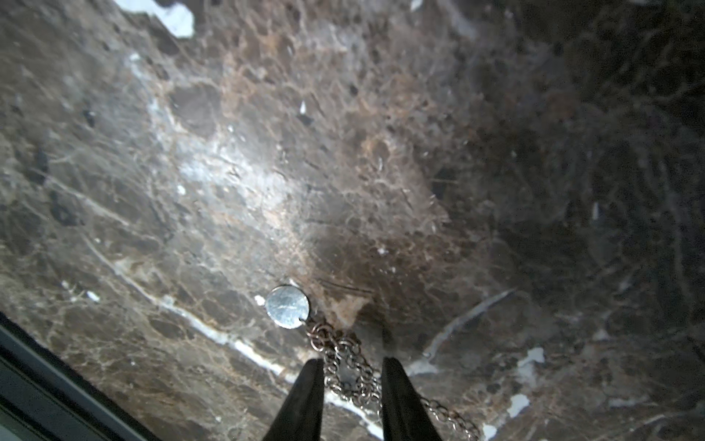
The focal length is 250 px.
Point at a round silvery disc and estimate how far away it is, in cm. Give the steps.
Position in the image: (288, 307)
Opposite edges: (272, 290), (305, 323)
Apparent span = sqrt((305 - 272)^2 + (323 - 290)^2) = 47 px
Physical span: about 1.9 cm
Depth = focal length * physical span / apparent span = 250 * 1.9 / 47 = 10.1 cm
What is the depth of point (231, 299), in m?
0.10
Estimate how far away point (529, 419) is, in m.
0.11
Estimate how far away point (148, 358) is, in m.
0.11
